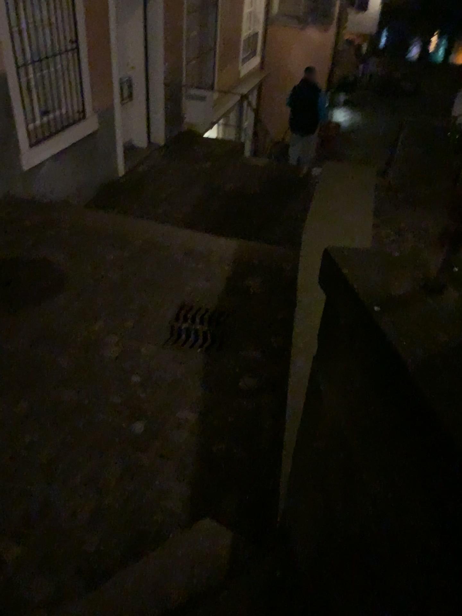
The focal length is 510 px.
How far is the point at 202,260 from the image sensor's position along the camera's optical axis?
3.98 meters

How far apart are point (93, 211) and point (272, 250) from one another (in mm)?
1635

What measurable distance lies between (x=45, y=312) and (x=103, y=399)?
35.0 inches

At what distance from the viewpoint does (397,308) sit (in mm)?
950

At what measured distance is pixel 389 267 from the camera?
1.07 m

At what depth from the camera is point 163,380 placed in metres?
2.86

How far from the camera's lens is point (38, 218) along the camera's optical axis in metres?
4.34

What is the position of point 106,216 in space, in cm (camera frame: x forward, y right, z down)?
(443, -108, -74)

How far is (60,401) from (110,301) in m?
0.95

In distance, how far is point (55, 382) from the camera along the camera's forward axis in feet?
9.10

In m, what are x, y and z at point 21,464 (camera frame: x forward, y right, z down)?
(2.31, -0.94, 0.74)

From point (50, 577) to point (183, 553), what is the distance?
1.65ft

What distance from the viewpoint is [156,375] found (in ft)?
9.49

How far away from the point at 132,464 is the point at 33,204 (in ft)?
9.96

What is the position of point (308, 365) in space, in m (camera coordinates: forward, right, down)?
(2.62, 0.40, 0.33)

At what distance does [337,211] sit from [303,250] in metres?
0.70

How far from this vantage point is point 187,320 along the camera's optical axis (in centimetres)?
336

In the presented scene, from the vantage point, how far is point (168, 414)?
2.64m
